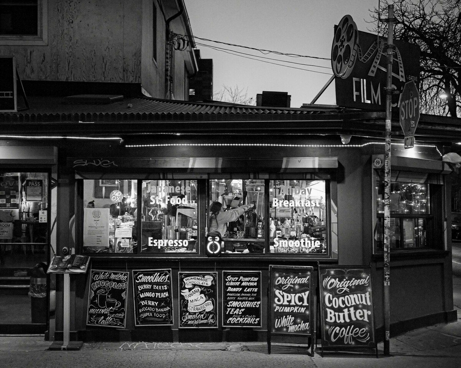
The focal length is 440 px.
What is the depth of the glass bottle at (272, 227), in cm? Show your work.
Opposite edges: (271, 217), (270, 238)
True span ≈ 33.5 cm
Span in the image = √((271 - 270)² + (238 - 217)²) = 21 px
Depth = focal length × true span / span in the image = 440 × 33.5 / 21 = 701.9 cm
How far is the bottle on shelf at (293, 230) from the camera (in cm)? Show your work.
Opposite edges: (292, 219), (293, 237)
True span ≈ 28.9 cm
Span in the image = √((293 - 292)² + (237 - 219)²) = 18 px
Depth = focal length × true span / span in the image = 440 × 28.9 / 18 = 706.4 cm
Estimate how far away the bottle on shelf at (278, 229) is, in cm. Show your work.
Opposite edges: (278, 219), (278, 236)
True span ≈ 28.8 cm
Span in the image = 236 - 219 = 17 px
Depth = focal length × true span / span in the image = 440 × 28.8 / 17 = 745.4 cm
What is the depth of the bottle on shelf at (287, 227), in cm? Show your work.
Opposite edges: (287, 218), (286, 237)
True span ≈ 31.3 cm
Span in the image = √((287 - 286)² + (237 - 218)²) = 19 px
Depth = focal length × true span / span in the image = 440 × 31.3 / 19 = 724.8 cm
